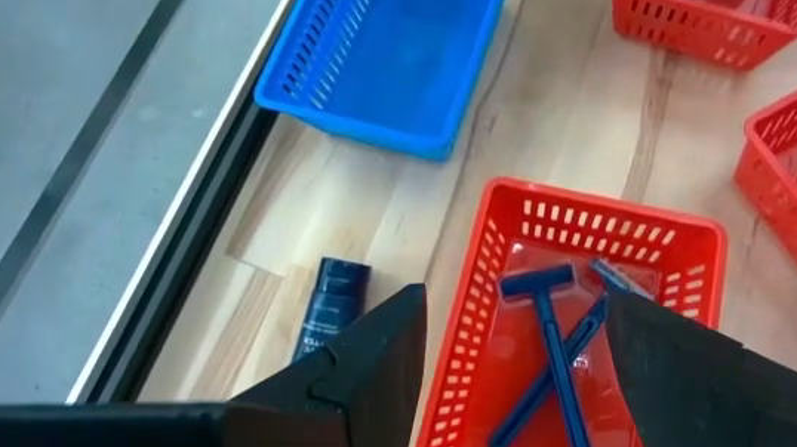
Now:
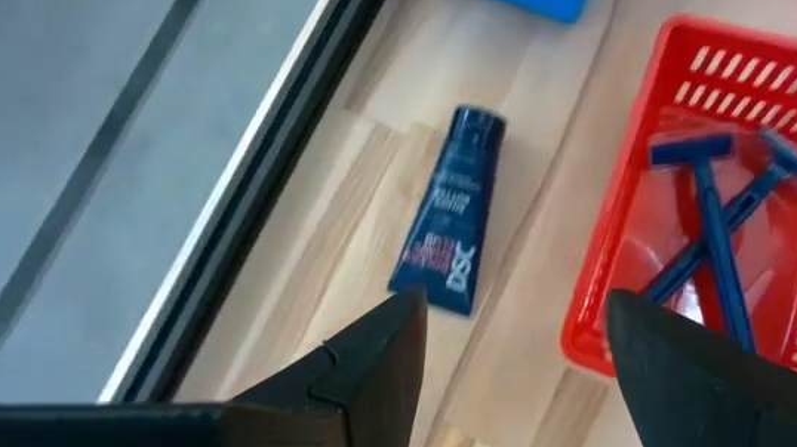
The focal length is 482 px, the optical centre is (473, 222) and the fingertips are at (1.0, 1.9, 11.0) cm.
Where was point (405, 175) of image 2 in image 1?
[284, 317]
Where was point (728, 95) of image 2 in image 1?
[562, 231]
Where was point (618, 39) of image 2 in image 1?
[472, 177]
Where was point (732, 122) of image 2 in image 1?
[571, 252]
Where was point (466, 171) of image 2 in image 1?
[332, 321]
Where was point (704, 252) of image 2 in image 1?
[549, 382]
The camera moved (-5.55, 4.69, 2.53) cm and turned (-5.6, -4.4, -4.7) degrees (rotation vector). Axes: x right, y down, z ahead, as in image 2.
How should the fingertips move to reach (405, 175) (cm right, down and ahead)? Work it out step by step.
Match in image 1: (284, 317)
Lens distortion: small
Without the rotation = (284, 317) rotated by (5.6, 4.4, 4.7) degrees = (323, 253)
Shift in x = 323 − 405 = -82 px
Pixels from centre = 323 − 473 = -150 px
Depth = (focal length × move right − pixels from centre × move ahead) ÷ shift = (482 × (-5.55) − (-150) × 2.53) ÷ (-82) = (-2675.1 − (-379.5)) ÷ (-82) = -2295.6 ÷ (-82) = 28.0 cm
Right of the camera = (x − centre x) × depth ÷ focal length = (405 − 473) × 28.0 ÷ 482 = -4.0 cm
Down from the camera = (y − centre y) × depth ÷ focal length = (175 − 222) × 28.0 ÷ 482 = -2.7 cm
Offset = (right, down, depth) − fingertips = (-4.0, -2.7, 28.0) − (1.0, 1.9, 11.0) = (-5.0, -4.6, 17.0) cm
Between the fingers? no
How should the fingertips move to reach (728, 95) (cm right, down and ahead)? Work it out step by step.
Match in image 1: (562, 231)
Lens distortion: small
Without the rotation = (562, 231) rotated by (5.6, 4.4, 4.7) degrees = (602, 193)
Shift in x = 602 − 728 = -126 px
Pixels from centre = 602 − 473 = 129 px
Depth = (focal length × move right − pixels from centre × move ahead) ÷ shift = (482 × (-5.55) − 129 × 2.53) ÷ (-126) = (-2675.1 − 326.37) ÷ (-126) = -3001.47 ÷ (-126) = 23.8 cm
Right of the camera ≈ 12.7 cm
Down from the camera ≈ -6.4 cm
Offset = (right, down, depth) − fingertips = (12.7, -6.4, 23.8) − (1.0, 1.9, 11.0) = (11.7, -8.3, 12.8) cm
Between the fingers? no
